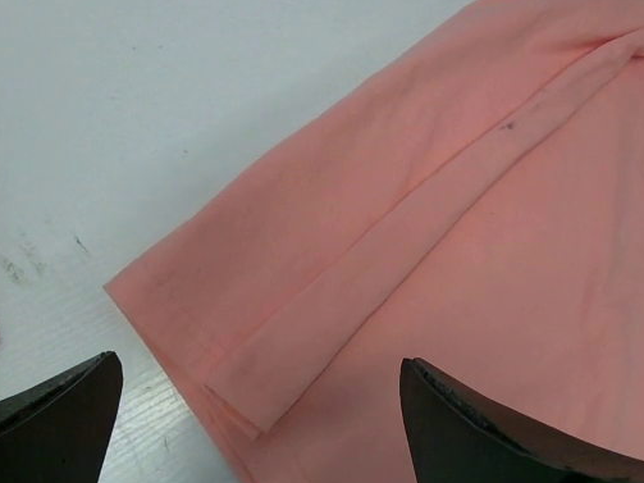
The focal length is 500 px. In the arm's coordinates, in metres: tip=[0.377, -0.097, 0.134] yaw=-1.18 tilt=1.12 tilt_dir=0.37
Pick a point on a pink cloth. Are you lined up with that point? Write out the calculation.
Pink cloth: pixel (478, 217)
Going straight down, the gripper lands at: (259, 391)
Offset right in the picture ≈ 0.125 m
Offset up in the picture ≈ 0.103 m
Picture right, in the arm's axes = (cos(yaw), sin(yaw)) = (cos(-1.18), sin(-1.18)) = (0.381, -0.925)
Picture up, in the arm's axes = (-sin(yaw), cos(yaw)) = (0.925, 0.381)
Move = offset right × picture right + offset up × picture up = 0.125 × (0.381, -0.925) + 0.103 × (0.925, 0.381) = (0.143, -0.076) m
Goal = tip + move = (0.377, -0.097) + (0.143, -0.076) = (0.520, -0.173) m
Distance to move = √(0.143² + (-0.076)²) = 0.162 m
Lined up (within 0.02 m)? 0.162 ≥ 0.02, so no
